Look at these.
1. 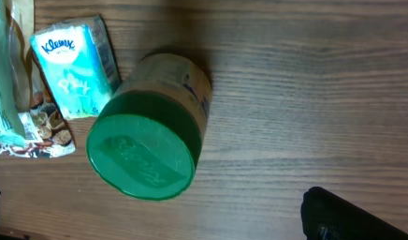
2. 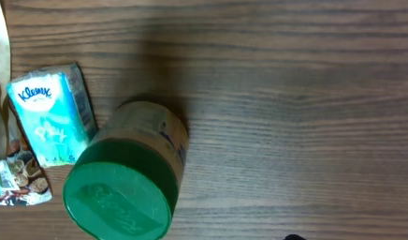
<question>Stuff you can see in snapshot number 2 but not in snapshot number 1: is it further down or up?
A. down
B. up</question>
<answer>B. up</answer>
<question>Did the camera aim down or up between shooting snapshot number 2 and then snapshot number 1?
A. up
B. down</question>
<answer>B. down</answer>
